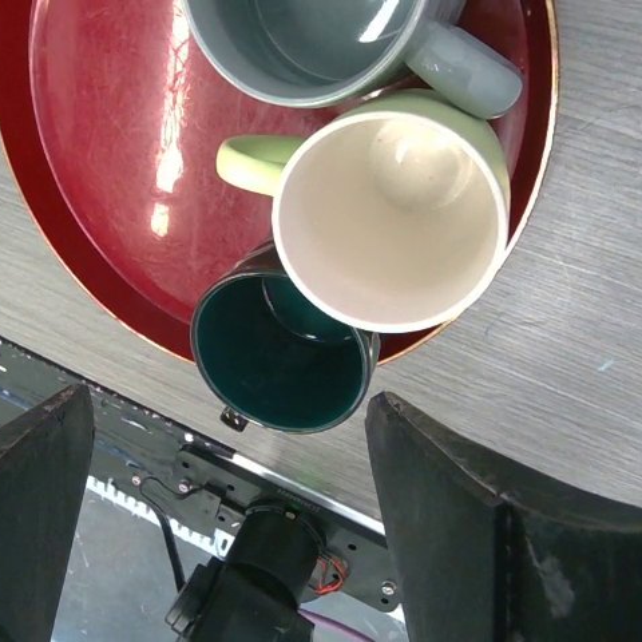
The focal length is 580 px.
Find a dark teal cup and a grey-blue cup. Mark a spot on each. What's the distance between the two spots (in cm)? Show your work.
Dark teal cup: at (284, 361), depth ~ 33.2 cm
Grey-blue cup: at (308, 52), depth ~ 27.3 cm
Difference across the image ~ 15.0 cm
Depth difference = 33.2 - 27.3 = 5.9 cm
Distance = sqrt(difference across the image**2 + depth difference**2) = sqrt(15.0**2 + 5.9**2) = 16.1 cm
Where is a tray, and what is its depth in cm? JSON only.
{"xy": [119, 110], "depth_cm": 33.8}
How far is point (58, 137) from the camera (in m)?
0.364
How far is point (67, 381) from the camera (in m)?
0.483
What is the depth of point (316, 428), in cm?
28.0
